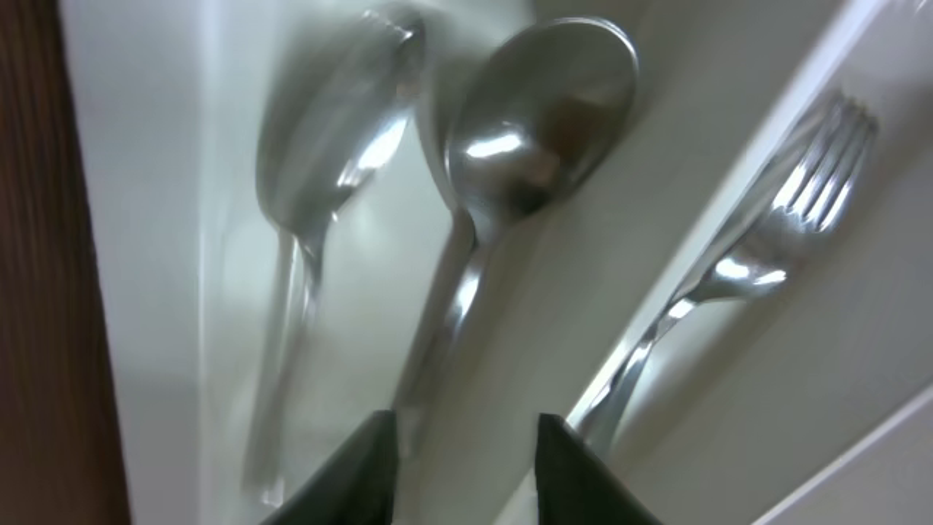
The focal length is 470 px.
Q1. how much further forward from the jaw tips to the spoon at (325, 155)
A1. 2.4 inches

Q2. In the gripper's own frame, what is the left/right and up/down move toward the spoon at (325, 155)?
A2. 1.5 inches to the left, 1.7 inches up

